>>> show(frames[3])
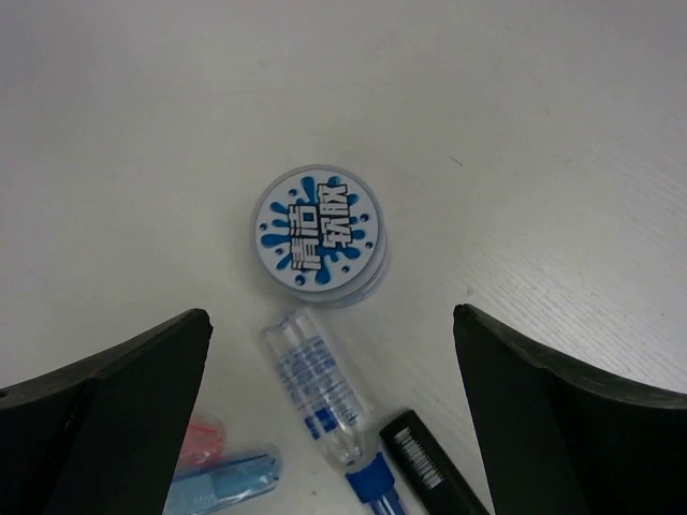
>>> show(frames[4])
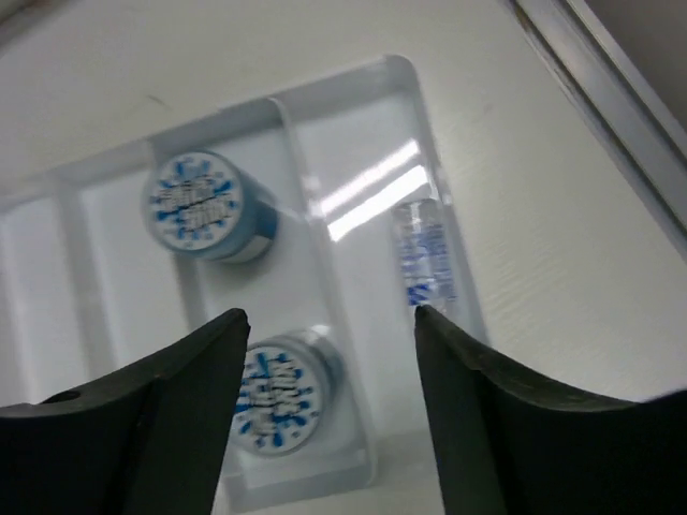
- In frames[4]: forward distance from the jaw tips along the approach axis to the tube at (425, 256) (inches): 4.4
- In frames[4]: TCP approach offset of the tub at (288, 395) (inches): 0.5
